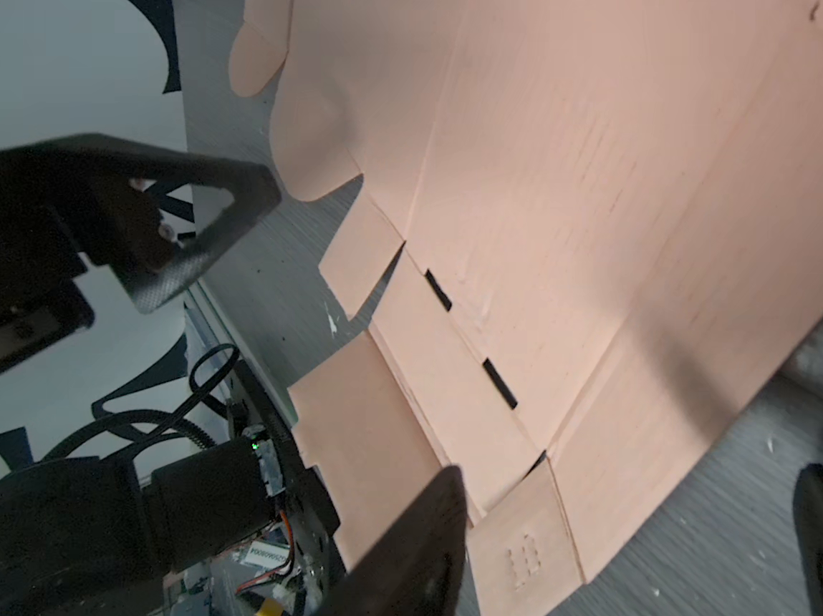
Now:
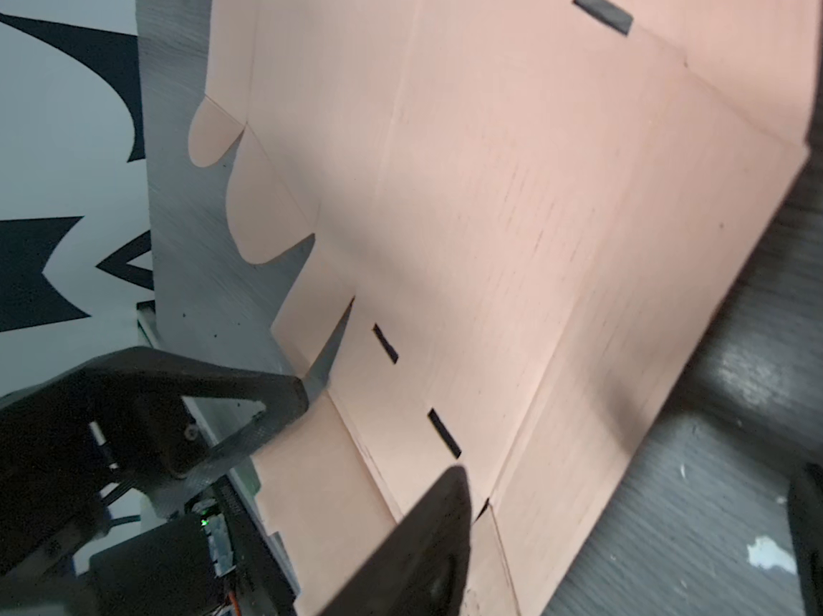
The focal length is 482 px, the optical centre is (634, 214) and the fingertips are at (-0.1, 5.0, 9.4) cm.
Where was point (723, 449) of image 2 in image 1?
[820, 429]
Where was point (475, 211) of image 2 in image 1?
[550, 163]
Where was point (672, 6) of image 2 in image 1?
out of view
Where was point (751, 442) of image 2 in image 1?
out of view
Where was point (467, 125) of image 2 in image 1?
[544, 70]
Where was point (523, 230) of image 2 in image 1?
[605, 187]
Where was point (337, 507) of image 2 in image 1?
[379, 446]
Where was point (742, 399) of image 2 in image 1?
out of view
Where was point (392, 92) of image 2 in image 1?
[456, 30]
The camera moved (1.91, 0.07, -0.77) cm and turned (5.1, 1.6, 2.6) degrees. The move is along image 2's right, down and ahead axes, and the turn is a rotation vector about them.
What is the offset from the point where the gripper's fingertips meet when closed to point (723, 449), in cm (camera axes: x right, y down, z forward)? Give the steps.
Match in image 1: (820, 429)
Lens distortion: small
With the camera's turn undone = (820, 429) rotated by (-5.1, -1.6, -2.6) degrees = (823, 471)
Parallax in x = 823 - 723 = 100 px
Pixels from centre = 823 - 634 = 189 px
Depth = (focal length × move right - pixels from centre × move ahead) / parallax = (482 × 1.91 - 189 × (-0.77)) / 100 = (920.62 - (-145.53)) / 100 = 1066.15 / 100 = 10.7 cm
Right of the camera ≈ 2.0 cm
Down from the camera ≈ 4.9 cm
From the fingertips = (right, down, depth) - fingertips = (2.0, 4.9, 10.7) - (-0.1, 5.0, 9.4) = (2.1, -0.1, 1.3) cm
Is that point where the fingertips would close? maybe
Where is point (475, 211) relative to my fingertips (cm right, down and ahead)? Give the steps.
Match in image 1: (550, 163)
Lens distortion: small
With the camera's turn undone = (550, 163) rotated by (-5.1, -1.6, -2.6) degrees = (535, 210)
Parallax in x = 535 - 475 = 60 px
Pixels from centre = 535 - 634 = -99 px
Depth = (focal length × move right - pixels from centre × move ahead) / parallax = (482 × 1.91 - (-99) × (-0.77)) / 60 = (920.62 - 76.23) / 60 = 844.39 / 60 = 14.1 cm
Right of the camera = (x - centre x) × depth / focal length = (475 - 634) × 14.1 / 482 = -4.7 cm
Down from the camera = (y - centre y) × depth / focal length = (211 - 214) × 14.1 / 482 = -0.1 cm
From the fingertips = (right, down, depth) - fingertips = (-4.7, -0.1, 14.1) - (-0.1, 5.0, 9.4) = (-4.6, -5.1, 4.7) cm
Is that point where the fingertips would close? no
